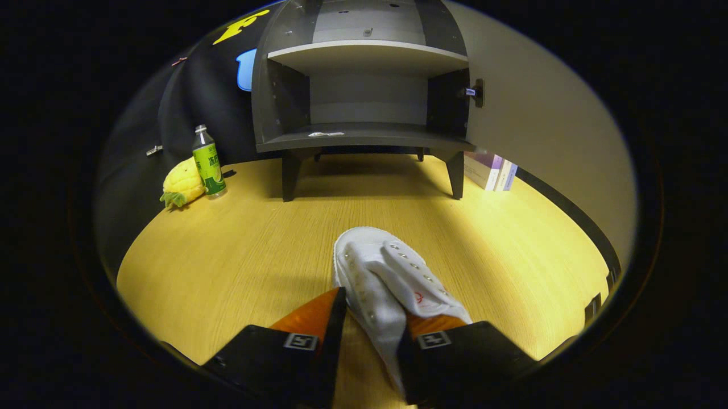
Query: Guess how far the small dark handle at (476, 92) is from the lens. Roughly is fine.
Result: The estimated depth of the small dark handle at (476, 92) from the camera is 20cm.
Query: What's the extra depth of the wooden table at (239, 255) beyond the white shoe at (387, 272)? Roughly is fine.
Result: Behind the white shoe at (387, 272), at a greater camera distance, sits the wooden table at (239, 255), by 9cm.
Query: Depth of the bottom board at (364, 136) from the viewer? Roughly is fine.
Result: The camera is separated from the bottom board at (364, 136) by 26cm.
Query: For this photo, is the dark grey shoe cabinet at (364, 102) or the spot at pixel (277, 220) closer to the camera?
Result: Checking the dark grey shoe cabinet at (364, 102) against the spot at pixel (277, 220), the one with less depth is the spot at pixel (277, 220).
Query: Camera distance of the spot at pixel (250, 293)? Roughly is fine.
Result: The camera sees the spot at pixel (250, 293) at a depth of 16cm.
